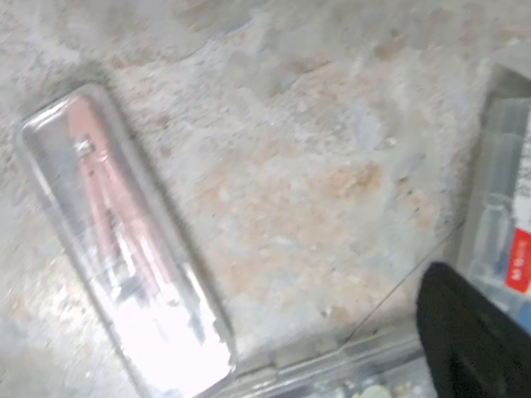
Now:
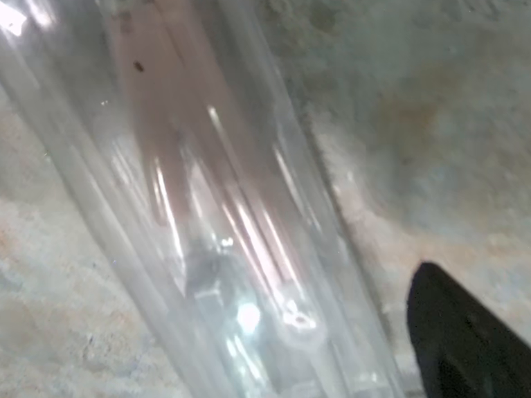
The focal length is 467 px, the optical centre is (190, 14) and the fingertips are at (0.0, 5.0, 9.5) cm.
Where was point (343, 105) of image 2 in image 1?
[181, 191]
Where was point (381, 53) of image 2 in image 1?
[191, 164]
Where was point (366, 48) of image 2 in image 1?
[185, 163]
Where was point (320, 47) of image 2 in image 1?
[167, 165]
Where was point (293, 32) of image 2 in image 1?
[155, 160]
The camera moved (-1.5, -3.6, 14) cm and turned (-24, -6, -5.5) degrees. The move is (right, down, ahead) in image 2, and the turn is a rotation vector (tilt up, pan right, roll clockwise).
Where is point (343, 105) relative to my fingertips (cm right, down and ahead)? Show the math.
Same point in image 1: (181, 191)
Lens distortion: small
Corrected for the turn = (181, 191) rotated by (24, 6, 5.5) degrees = (223, -11)
Disparity in x = 223 − 343 = -120 px
Pixels from centre = 223 − 190 = 33 px
Depth = (focal length × move right − pixels from centre × move ahead) ÷ disparity = (467 × (-1.5) − 33 × 14) ÷ (-120) = (-700.5 − 462) ÷ (-120) = -1162.5 ÷ (-120) = 9.7 cm
Right of the camera = (x − centre x) × depth ÷ focal length = (343 − 190) × 9.7 ÷ 467 = 3.2 cm
Down from the camera = (y − centre y) × depth ÷ focal length = (105 − 14) × 9.7 ÷ 467 = 1.9 cm
From the fingertips = (right, down, depth) − fingertips = (3.2, 1.9, 9.7) − (0.0, 5.0, 9.5) = (3.2, -3.1, 0.2) cm
If I closed now, would that point be between the fingertips? no
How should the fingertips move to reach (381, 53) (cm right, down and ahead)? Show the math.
Same point in image 1: (191, 164)
Lens distortion: small
Corrected for the turn = (191, 164) rotated by (24, 6, 5.5) degrees = (235, -35)
Disparity in x = 235 − 381 = -146 px
Pixels from centre = 235 − 190 = 45 px
Depth = (focal length × move right − pixels from centre × move ahead) ÷ disparity = (467 × (-1.5) − 45 × 14) ÷ (-146) = (-700.5 − 630) ÷ (-146) = -1330.5 ÷ (-146) = 9.1 cm
Right of the camera = (x − centre x) × depth ÷ focal length = (381 − 190) × 9.1 ÷ 467 = 3.7 cm
Down from the camera = (y − centre y) × depth ÷ focal length = (53 − 14) × 9.1 ÷ 467 = 0.8 cm
From the fingertips = (right, down, depth) − fingertips = (3.7, 0.8, 9.1) − (0.0, 5.0, 9.5) = (3.7, -4.2, -0.4) cm
If I closed now, would that point be between the fingertips? no
